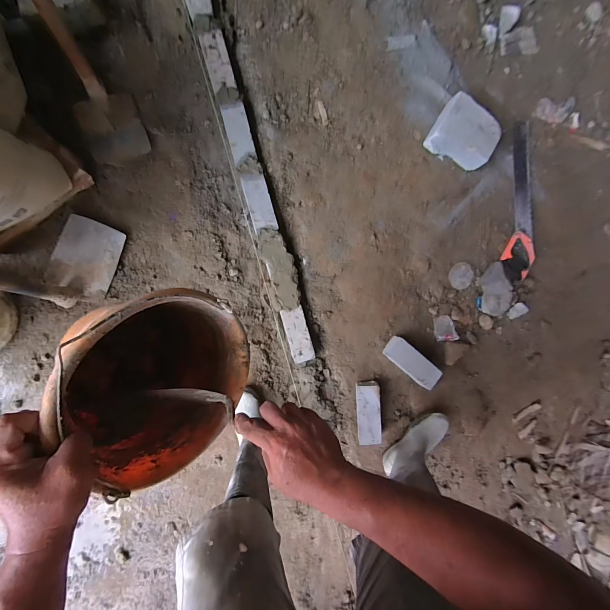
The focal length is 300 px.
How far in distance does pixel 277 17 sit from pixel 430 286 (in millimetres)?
1000

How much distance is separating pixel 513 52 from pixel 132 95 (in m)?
1.308

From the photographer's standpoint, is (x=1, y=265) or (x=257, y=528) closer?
(x=257, y=528)

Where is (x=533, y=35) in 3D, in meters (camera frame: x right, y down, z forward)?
(0.828, -0.973, 1.074)

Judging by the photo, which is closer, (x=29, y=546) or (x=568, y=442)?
(x=29, y=546)

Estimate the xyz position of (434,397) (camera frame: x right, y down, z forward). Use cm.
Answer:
(45.8, 32.7, 105.3)

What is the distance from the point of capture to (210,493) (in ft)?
3.303

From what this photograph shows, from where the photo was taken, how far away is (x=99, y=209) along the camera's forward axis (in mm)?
907

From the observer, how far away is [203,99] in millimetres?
967

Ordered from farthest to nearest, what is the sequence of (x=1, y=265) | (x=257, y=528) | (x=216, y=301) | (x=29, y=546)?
(x=1, y=265) > (x=257, y=528) > (x=216, y=301) > (x=29, y=546)

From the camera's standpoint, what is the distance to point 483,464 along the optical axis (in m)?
1.107

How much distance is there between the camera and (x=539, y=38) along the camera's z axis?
3.560ft

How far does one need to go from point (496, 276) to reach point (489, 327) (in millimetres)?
189

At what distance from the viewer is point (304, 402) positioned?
1040 mm

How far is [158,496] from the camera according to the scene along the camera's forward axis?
0.970 metres

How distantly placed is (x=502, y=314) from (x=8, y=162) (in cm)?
145.9

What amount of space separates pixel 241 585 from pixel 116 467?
298 mm

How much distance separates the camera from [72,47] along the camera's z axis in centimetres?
71.4

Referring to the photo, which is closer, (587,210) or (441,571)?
(441,571)

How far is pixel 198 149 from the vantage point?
0.971 m

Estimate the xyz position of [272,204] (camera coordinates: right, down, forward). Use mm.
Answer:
(-104, -326, 965)

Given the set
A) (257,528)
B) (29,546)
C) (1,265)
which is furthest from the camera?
(1,265)

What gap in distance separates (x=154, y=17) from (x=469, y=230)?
123.1cm
